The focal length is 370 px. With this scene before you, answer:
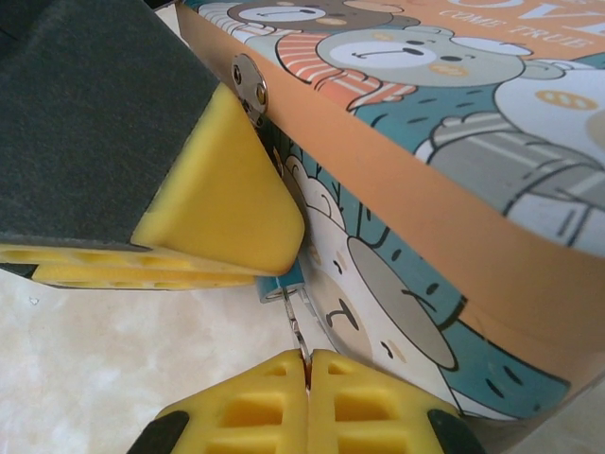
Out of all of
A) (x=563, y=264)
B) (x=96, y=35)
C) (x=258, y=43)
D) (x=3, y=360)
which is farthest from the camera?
(x=3, y=360)

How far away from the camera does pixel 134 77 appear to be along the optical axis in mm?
63

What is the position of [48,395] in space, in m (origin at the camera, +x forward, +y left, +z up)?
(0.168, 0.116, -0.075)

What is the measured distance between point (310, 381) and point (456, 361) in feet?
0.10

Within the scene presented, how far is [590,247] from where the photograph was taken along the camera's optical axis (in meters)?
0.04

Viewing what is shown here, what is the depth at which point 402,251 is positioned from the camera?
61mm

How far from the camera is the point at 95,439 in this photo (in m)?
0.15

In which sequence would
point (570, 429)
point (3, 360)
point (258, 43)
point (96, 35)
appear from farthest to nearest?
point (3, 360) → point (570, 429) → point (258, 43) → point (96, 35)

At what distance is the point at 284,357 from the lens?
86 millimetres

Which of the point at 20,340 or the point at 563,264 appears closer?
the point at 563,264

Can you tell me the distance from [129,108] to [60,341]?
0.17 metres

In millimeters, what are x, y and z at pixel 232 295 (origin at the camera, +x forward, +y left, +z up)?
(180, 34, -31)

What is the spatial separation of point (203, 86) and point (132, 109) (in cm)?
1.3

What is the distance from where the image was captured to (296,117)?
0.247 ft

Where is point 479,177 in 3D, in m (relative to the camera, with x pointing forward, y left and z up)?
(0.045, -0.021, 0.007)

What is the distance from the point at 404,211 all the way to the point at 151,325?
0.519 feet

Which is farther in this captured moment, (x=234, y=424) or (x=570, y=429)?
(x=570, y=429)

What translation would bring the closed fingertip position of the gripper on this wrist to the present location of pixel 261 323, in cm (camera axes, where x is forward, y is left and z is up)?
(7.6, 1.9, -0.7)

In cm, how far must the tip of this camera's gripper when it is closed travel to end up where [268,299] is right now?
2.1

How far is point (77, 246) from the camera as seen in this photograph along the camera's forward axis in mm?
58

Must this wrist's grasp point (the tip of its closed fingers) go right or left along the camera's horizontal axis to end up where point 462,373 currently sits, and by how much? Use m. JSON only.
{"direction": "right", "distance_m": 0.025}

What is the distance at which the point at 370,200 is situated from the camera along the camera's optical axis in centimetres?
6.4

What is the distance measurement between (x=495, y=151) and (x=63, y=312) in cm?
21.5

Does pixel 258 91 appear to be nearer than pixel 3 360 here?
Yes

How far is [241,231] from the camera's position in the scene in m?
0.07

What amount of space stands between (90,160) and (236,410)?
5.2cm

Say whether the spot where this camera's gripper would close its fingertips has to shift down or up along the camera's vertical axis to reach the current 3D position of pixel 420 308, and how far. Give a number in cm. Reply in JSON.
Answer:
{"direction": "up", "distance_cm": 2.2}
